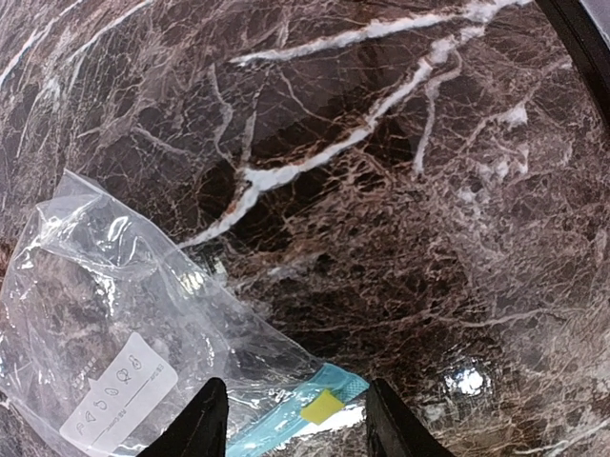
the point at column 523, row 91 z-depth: 84 mm
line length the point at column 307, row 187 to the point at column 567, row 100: 98 mm
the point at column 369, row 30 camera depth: 95 mm
